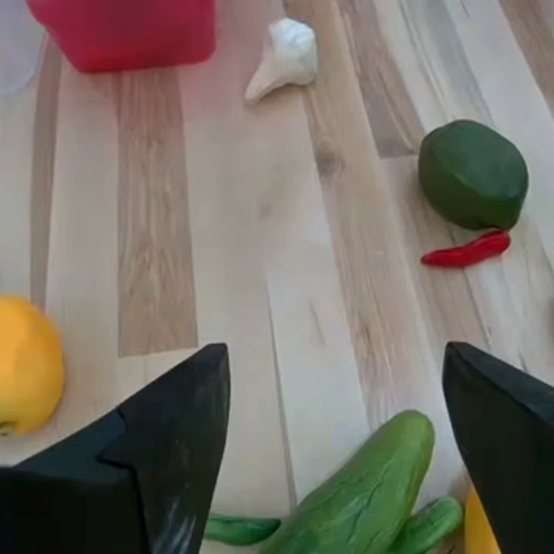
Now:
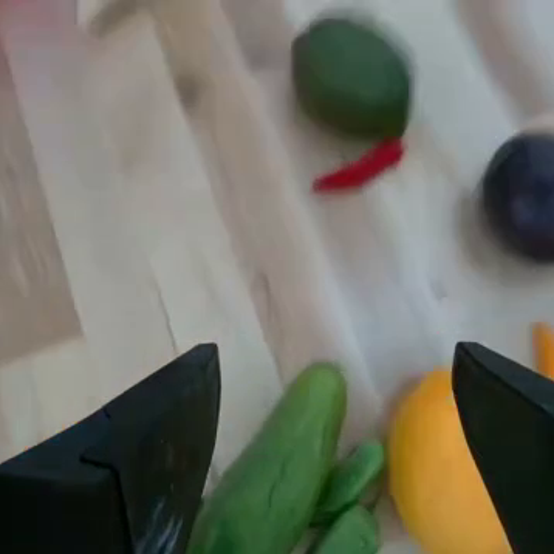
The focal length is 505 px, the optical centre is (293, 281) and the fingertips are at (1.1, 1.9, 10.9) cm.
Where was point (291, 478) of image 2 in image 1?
[375, 509]
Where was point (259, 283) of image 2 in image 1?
[362, 332]
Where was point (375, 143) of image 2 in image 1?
[484, 232]
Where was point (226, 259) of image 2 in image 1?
[336, 306]
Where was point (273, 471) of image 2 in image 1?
[358, 499]
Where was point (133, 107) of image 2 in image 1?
[277, 168]
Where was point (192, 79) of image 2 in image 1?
[330, 155]
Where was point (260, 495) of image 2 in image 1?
[345, 517]
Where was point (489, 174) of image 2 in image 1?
out of view
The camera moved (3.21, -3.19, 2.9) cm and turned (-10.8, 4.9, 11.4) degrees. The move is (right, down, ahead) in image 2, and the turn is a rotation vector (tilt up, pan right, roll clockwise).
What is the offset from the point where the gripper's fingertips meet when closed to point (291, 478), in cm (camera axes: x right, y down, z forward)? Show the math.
Match in image 1: (375, 509)
Lens distortion: small
With the camera's turn undone = (375, 509) rotated by (10.8, -4.9, -11.4) degrees = (359, 386)
Parallax in y = 386 − 478 = -92 px
Pixels from centre = 386 − 281 = 105 px
Depth = (focal length × move down − pixels from centre × move ahead) / parallax = (505 × (-3.19) − 105 × 2.9) / (-92) = (-1610.95 − 304.5) / (-92) = -1915.45 / (-92) = 20.8 cm
Right of the camera = (x − centre x) × depth / focal length = (291 − 293) × 20.8 / 505 = -0.1 cm
Down from the camera = (y − centre y) × depth / focal length = (478 − 281) × 20.8 / 505 = 8.1 cm
Offset = (right, down, depth) − fingertips = (-0.1, 8.1, 20.8) − (1.1, 1.9, 10.9) = (-1.2, 6.2, 9.9) cm
If I closed now, would that point be between the fingertips? no
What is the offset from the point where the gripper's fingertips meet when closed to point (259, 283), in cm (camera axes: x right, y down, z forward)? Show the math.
Match in image 1: (362, 332)
Lens distortion: small
With the camera's turn undone = (362, 332) rotated by (10.8, -4.9, -11.4) degrees = (318, 227)
Parallax in x = 318 − 259 = 59 px
Pixels from centre = 318 − 293 = 25 px
Depth = (focal length × move right − pixels from centre × move ahead) / parallax = (505 × 3.21 − 25 × 2.9) / 59 = (1621.05 − 72.5) / 59 = 1548.55 / 59 = 26.2 cm
Right of the camera = (x − centre x) × depth / focal length = (259 − 293) × 26.2 / 505 = -1.8 cm
Down from the camera = (y − centre y) × depth / focal length = (283 − 281) × 26.2 / 505 = 0.1 cm
Offset = (right, down, depth) − fingertips = (-1.8, 0.1, 26.2) − (1.1, 1.9, 10.9) = (-2.9, -1.8, 15.3) cm
If I closed now, would that point be between the fingertips? no
